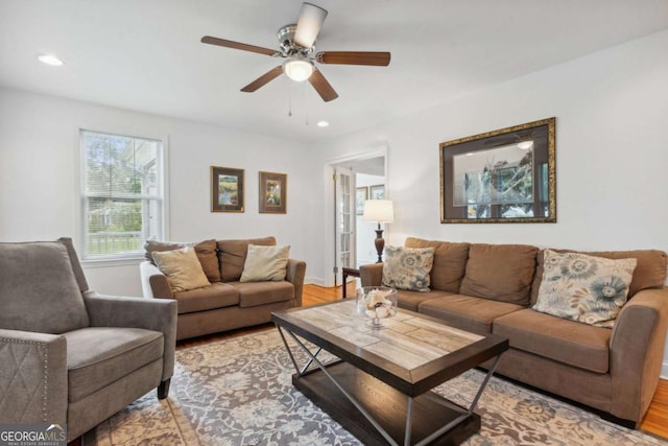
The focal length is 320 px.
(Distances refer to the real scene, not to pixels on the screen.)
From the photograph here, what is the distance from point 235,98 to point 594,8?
3100 millimetres

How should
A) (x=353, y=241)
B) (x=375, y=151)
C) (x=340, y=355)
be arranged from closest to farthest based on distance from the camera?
(x=340, y=355) → (x=375, y=151) → (x=353, y=241)

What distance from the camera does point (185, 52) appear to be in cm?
252

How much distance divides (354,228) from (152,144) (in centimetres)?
331

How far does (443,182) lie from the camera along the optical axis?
3.61 m

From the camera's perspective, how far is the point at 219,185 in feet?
15.0

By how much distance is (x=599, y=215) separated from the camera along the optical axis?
256cm

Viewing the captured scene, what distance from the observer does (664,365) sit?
2246 millimetres

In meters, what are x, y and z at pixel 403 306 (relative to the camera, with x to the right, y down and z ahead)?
(0.61, 0.73, 2.81)

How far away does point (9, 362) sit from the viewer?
1.32 m

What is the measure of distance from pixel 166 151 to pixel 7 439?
343 centimetres

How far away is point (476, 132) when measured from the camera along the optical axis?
11.0 feet

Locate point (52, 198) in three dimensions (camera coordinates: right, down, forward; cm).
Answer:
(-299, -26, 341)

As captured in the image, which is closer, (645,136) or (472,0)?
(472,0)

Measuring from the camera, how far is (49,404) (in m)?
1.34

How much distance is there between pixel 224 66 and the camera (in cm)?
276

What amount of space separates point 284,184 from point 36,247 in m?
3.50

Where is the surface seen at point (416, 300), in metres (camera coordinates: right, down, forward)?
(0.71, 0.66, 2.74)

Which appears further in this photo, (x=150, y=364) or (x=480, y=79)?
(x=480, y=79)

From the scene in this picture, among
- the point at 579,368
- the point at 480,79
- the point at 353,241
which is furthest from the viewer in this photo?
the point at 353,241

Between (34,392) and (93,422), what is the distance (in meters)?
0.35

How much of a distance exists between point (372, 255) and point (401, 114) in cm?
404
